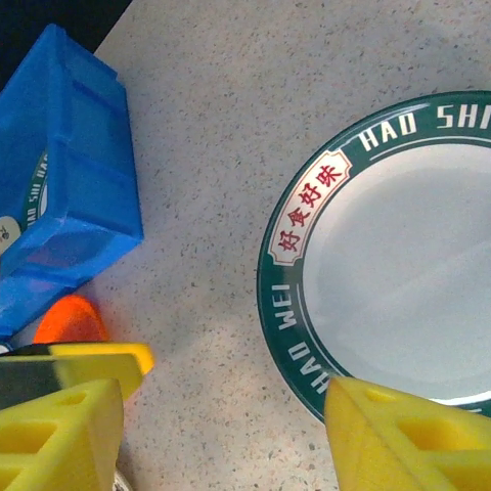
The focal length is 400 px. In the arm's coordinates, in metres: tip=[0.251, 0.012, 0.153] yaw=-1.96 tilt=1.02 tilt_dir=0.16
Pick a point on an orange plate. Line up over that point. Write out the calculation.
Orange plate: at (71, 319)
Where the gripper would land: (415, 395)
Gap right in the image ≈ -0.319 m
Gap up in the image ≈ 0.077 m
Image right, in the arm's axes = (cos(yaw), sin(yaw)) = (cos(-1.96), sin(-1.96)) = (-0.379, -0.925)
Image up, in the arm's axes = (-sin(yaw), cos(yaw)) = (0.925, -0.379)
Move = gap right · image right + gap up · image up = -0.319 · (-0.379, -0.925) + 0.077 · (0.925, -0.379) = (0.192, 0.266) m
Goal = tip + move = (0.251, 0.012) + (0.192, 0.266) = (0.443, 0.278) m
Distance to move = √(0.192² + 0.266²) = 0.328 m
Lined up to begin with (within 0.02 m)? 0.328 ≥ 0.02, so no
